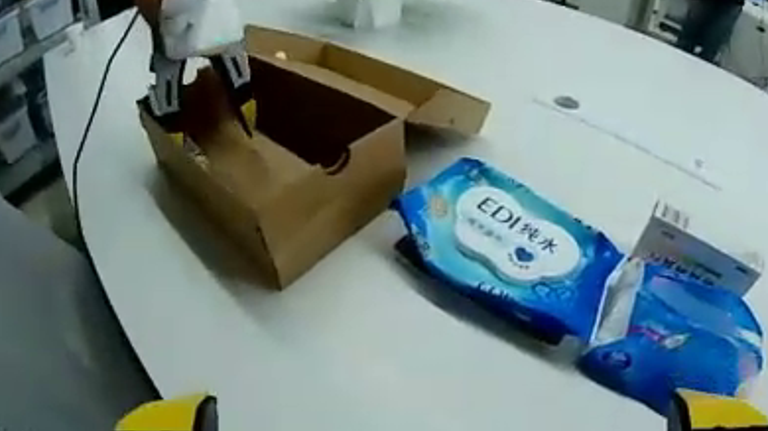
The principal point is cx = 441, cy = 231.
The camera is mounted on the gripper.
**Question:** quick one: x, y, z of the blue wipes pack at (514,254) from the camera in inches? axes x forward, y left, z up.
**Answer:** (12.3, -2.2, -1.1)

